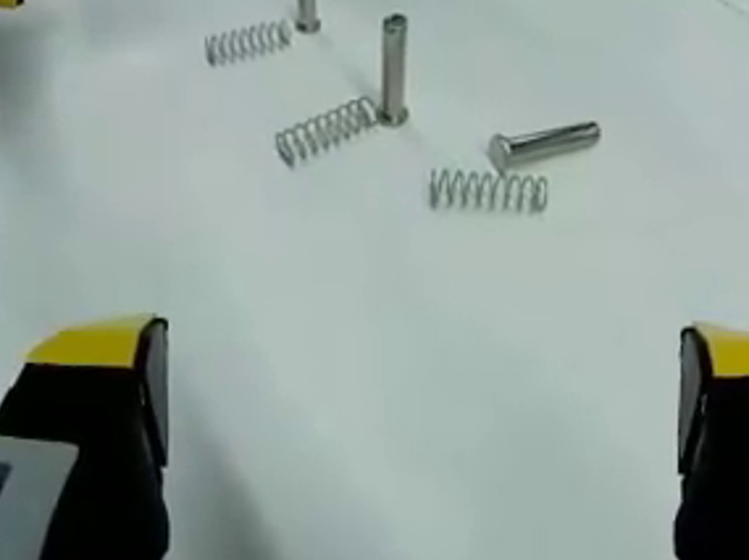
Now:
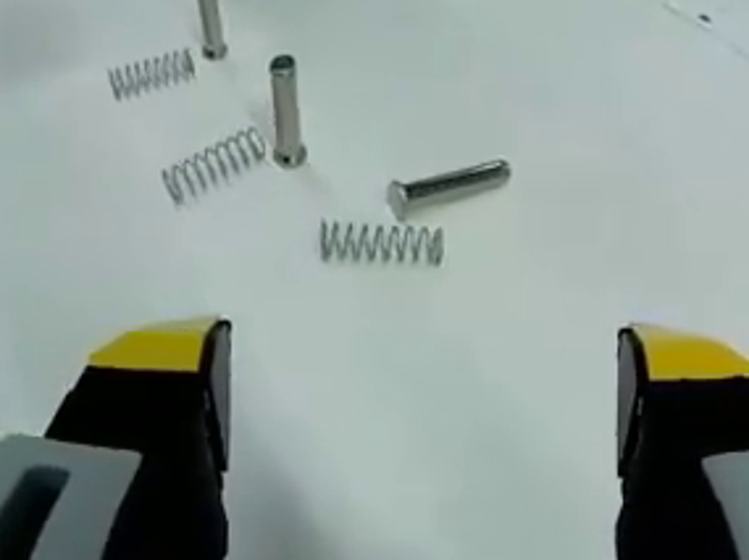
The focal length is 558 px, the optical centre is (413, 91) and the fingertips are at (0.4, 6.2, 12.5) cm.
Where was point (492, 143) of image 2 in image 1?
[577, 110]
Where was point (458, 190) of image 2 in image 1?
[554, 148]
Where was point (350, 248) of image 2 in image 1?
[458, 195]
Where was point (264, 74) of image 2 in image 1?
[373, 35]
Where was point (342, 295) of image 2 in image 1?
[447, 243]
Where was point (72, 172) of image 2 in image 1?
[172, 131]
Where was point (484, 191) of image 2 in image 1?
[577, 149]
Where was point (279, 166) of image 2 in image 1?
[383, 126]
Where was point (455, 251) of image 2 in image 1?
[556, 201]
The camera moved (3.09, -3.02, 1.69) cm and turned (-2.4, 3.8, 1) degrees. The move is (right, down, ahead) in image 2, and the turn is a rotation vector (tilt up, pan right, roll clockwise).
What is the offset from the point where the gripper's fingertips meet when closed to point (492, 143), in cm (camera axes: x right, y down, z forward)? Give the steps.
In image 1: (577, 110)
Lens distortion: small
Without the rotation = (577, 110) rotated by (2.4, -3.8, -1) degrees = (538, 84)
Parallax in y = 84 − 143 = -59 px
Pixels from centre = 84 − 91 = -7 px
Depth = (focal length × move down − pixels from centre × move ahead) / parallax = (558 × (-3.02) − (-7) × 1.69) / (-59) = (-1685.16 − (-11.83)) / (-59) = -1673.33 / (-59) = 28.4 cm
Right of the camera = (x − centre x) × depth / focal length = (492 − 413) × 28.4 / 558 = 4.0 cm
Down from the camera = (y − centre y) × depth / focal length = (143 − 91) × 28.4 / 558 = 2.6 cm
Offset = (right, down, depth) − fingertips = (4.0, 2.6, 28.4) − (0.4, 6.2, 12.5) = (3.6, -3.6, 15.9) cm
If I closed now, would that point be between the fingertips? no
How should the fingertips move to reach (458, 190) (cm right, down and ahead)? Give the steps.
In image 1: (554, 148)
Lens distortion: small
Without the rotation = (554, 148) rotated by (2.4, -3.8, -1) degrees = (516, 122)
Parallax in y = 122 − 190 = -68 px
Pixels from centre = 122 − 91 = 31 px
Depth = (focal length × move down − pixels from centre × move ahead) / parallax = (558 × (-3.02) − 31 × 1.69) / (-68) = (-1685.16 − 52.39) / (-68) = -1737.55 / (-68) = 25.6 cm
Right of the camera = (x − centre x) × depth / focal length = (458 − 413) × 25.6 / 558 = 2.1 cm
Down from the camera = (y − centre y) × depth / focal length = (190 − 91) × 25.6 / 558 = 4.5 cm
Offset = (right, down, depth) − fingertips = (2.1, 4.5, 25.6) − (0.4, 6.2, 12.5) = (1.7, -1.7, 13.1) cm
If I closed now, would that point be between the fingertips? no
